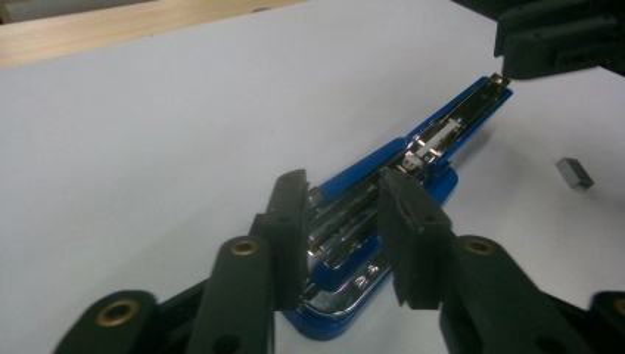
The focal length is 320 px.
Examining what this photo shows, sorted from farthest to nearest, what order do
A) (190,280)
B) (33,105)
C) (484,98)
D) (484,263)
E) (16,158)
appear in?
1. (484,98)
2. (33,105)
3. (16,158)
4. (190,280)
5. (484,263)

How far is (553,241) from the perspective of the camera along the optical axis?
19.1 centimetres

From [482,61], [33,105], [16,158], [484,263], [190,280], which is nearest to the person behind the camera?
[484,263]

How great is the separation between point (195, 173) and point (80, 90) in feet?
0.33

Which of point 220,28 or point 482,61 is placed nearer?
point 220,28

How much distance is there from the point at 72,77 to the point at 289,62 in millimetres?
154

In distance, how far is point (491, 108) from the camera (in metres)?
0.21

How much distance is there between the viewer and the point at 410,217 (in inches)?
3.04

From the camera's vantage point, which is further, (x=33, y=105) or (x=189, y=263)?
(x=33, y=105)

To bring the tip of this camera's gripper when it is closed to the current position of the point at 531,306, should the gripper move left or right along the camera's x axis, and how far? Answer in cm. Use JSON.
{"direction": "right", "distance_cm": 2.7}

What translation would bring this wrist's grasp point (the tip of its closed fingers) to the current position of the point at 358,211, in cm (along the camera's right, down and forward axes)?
(1.1, 0.8, 2.7)

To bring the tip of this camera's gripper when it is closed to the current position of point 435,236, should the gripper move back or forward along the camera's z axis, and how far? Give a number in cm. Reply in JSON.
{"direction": "back", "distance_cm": 4.2}

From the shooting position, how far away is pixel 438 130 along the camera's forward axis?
0.616 feet

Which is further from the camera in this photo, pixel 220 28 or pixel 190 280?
pixel 220 28

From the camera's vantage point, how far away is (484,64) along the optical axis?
0.34 m

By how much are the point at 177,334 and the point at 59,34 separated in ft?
1.05

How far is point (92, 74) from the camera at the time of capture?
21.2 cm

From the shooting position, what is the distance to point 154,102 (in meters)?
0.21

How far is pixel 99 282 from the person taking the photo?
130mm

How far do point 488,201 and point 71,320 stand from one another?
0.22 meters

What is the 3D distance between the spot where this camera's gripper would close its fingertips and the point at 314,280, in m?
0.04

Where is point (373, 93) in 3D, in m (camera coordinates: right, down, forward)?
(0.050, -0.068, 0.262)

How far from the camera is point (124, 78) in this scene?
0.21m

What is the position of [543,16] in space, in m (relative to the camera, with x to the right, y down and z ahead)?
(0.114, -0.079, 0.157)

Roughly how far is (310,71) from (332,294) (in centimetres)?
19.3

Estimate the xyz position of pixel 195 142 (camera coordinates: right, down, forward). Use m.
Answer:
(-0.070, -0.021, 0.191)

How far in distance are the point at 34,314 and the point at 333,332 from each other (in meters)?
0.11
